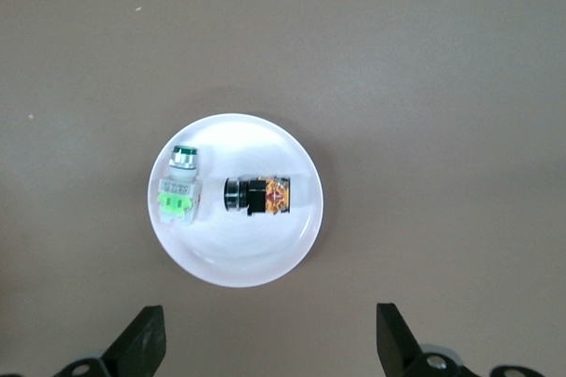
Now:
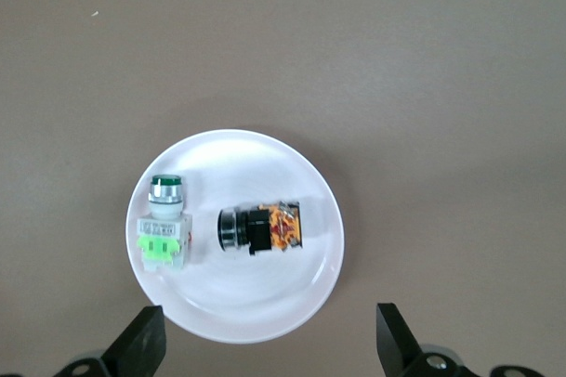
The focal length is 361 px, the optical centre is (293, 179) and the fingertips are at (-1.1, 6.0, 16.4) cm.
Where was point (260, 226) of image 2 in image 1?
[258, 193]
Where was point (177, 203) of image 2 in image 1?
[192, 169]
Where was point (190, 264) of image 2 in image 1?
[197, 220]
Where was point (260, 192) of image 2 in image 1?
[259, 167]
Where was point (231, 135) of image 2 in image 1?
[240, 118]
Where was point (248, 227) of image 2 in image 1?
[248, 192]
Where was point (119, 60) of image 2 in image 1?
[154, 49]
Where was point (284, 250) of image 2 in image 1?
[275, 214]
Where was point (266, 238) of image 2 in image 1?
[261, 203]
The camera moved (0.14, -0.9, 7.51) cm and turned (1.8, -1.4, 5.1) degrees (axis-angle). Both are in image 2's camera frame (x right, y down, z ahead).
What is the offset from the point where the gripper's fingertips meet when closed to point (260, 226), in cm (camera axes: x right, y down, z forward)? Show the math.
Match in image 1: (258, 193)
Lens distortion: small
With the camera's turn undone = (258, 193) rotated by (-1.8, 1.4, -5.1) degrees = (269, 207)
Parallax in y = 207 - 226 = -19 px
Pixels from centre = 207 - 179 = 28 px
Depth = (focal length * move down - pixels from centre * move ahead) / parallax = (361 * (-0.9) - 28 * 7.51) / (-19) = (-324.9 - 210.28) / (-19) = -535.18 / (-19) = 28.2 cm
Right of the camera = (x - centre x) * depth / focal length = (260 - 293) * 28.2 / 361 = -2.6 cm
Down from the camera = (y - centre y) * depth / focal length = (226 - 179) * 28.2 / 361 = 3.7 cm
From the fingertips = (right, down, depth) - fingertips = (-2.6, 3.7, 28.2) - (-1.1, 6.0, 16.4) = (-1.5, -2.3, 11.8) cm
Is that point where the fingertips would close? no
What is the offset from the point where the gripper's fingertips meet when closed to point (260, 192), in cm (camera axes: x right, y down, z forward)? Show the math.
Match in image 1: (259, 167)
Lens distortion: small
With the camera's turn undone = (259, 167) rotated by (-1.8, 1.4, -5.1) degrees = (267, 181)
Parallax in y = 181 - 192 = -11 px
Pixels from centre = 181 - 179 = 2 px
Depth = (focal length * move down - pixels from centre * move ahead) / parallax = (361 * (-0.9) - 2 * 7.51) / (-11) = (-324.9 - 15.02) / (-11) = -339.92 / (-11) = 30.9 cm
Right of the camera = (x - centre x) * depth / focal length = (260 - 293) * 30.9 / 361 = -2.8 cm
Down from the camera = (y - centre y) * depth / focal length = (192 - 179) * 30.9 / 361 = 1.1 cm
From the fingertips = (right, down, depth) - fingertips = (-2.8, 1.1, 30.9) - (-1.1, 6.0, 16.4) = (-1.7, -4.9, 14.5) cm
Is that point where the fingertips would close? no
